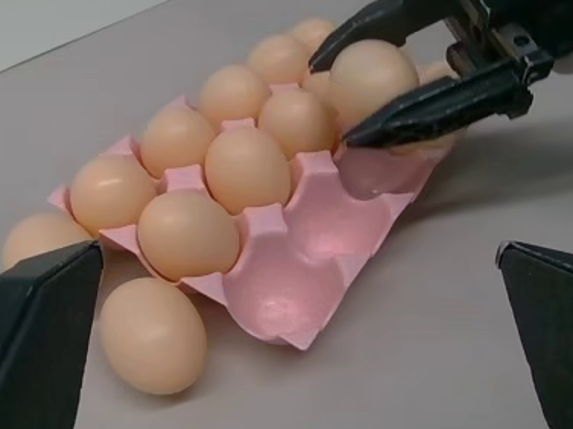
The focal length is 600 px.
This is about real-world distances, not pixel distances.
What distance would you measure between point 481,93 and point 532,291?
18.1cm

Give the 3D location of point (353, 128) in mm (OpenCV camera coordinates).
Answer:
(30, -39, 279)

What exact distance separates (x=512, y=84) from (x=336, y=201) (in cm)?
9.0

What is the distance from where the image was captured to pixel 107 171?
25.6cm

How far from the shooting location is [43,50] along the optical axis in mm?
399

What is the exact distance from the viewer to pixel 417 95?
0.269 metres

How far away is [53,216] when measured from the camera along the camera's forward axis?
248mm

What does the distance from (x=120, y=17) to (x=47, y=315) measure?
0.417 meters

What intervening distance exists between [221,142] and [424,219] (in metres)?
0.115

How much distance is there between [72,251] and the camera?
0.091 metres

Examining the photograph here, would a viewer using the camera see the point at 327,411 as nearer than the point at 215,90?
Yes

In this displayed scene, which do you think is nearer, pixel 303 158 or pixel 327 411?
pixel 327 411

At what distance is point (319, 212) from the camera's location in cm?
28.4

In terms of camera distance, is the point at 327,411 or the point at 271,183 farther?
the point at 271,183

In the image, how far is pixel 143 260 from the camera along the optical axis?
0.245m

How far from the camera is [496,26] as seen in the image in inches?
10.64

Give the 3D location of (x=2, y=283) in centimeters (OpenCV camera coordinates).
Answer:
(-3.7, 0.9, 7.5)

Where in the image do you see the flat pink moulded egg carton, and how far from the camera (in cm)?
(281, 295), 26.1 cm
